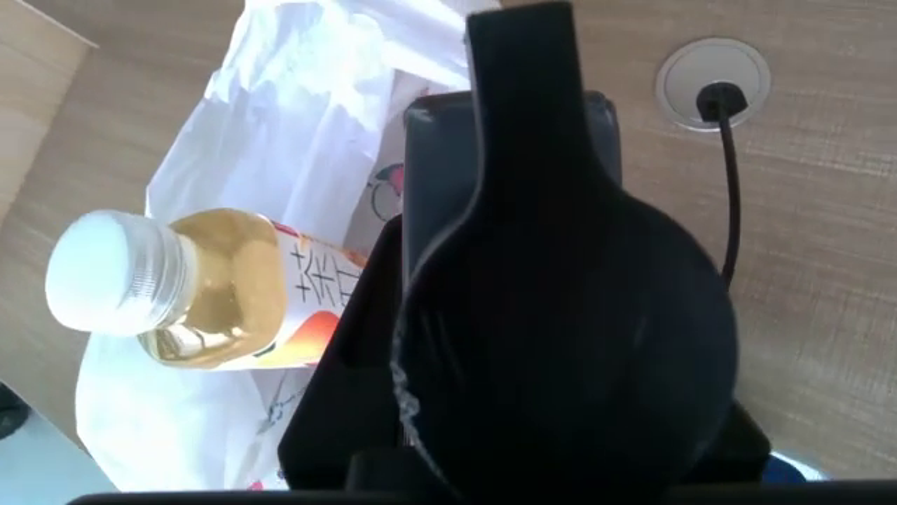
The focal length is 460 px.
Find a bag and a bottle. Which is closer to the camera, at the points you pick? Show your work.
Bag: at (288, 149), depth ≈ 30.6 cm
Bottle: at (226, 288), depth ≈ 18.3 cm
Depths: 18.3 < 30.6
Closer: bottle
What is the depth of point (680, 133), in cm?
26.2
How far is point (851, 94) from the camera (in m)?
0.237
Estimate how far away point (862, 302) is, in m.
0.211
